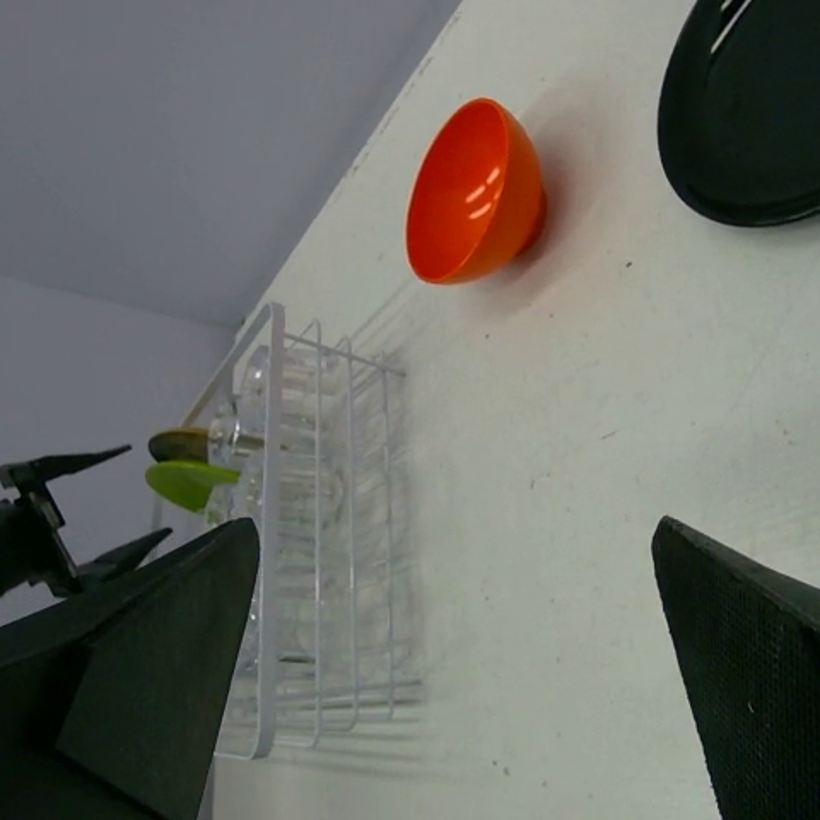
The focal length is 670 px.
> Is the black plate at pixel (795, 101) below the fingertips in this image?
No.
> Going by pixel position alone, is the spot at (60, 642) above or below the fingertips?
In the image, the spot at (60, 642) is below the fingertips.
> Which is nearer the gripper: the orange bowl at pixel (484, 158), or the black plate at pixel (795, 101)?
Between the orange bowl and the black plate, my fingertips are closest to the black plate.
